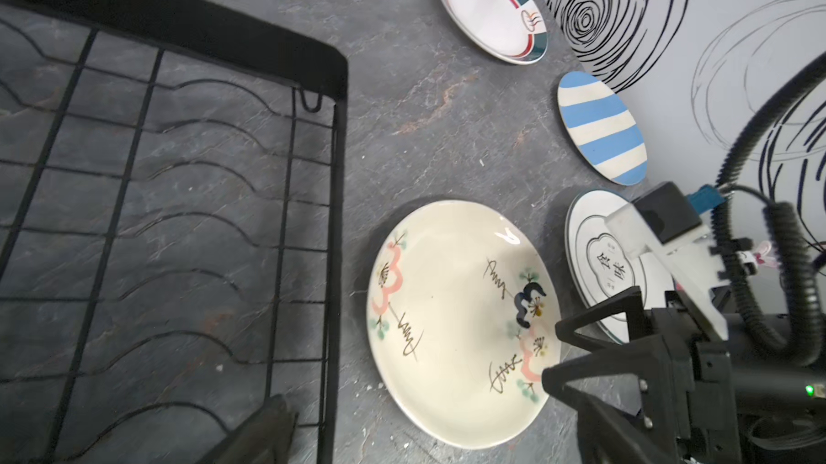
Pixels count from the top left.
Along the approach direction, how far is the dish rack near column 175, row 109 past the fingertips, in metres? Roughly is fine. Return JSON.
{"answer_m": 0.19}
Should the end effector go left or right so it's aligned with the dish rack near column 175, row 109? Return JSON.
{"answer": "left"}
